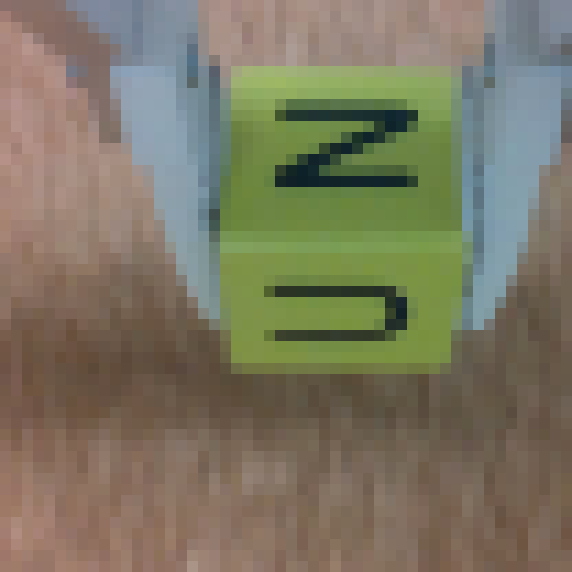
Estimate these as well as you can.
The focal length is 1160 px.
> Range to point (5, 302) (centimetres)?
Roughly 19.9 centimetres.
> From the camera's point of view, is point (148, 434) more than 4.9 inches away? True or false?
True.
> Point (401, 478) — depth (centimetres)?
Roughly 18.1 centimetres.
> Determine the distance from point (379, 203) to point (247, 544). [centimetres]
Roughly 5.5 centimetres.
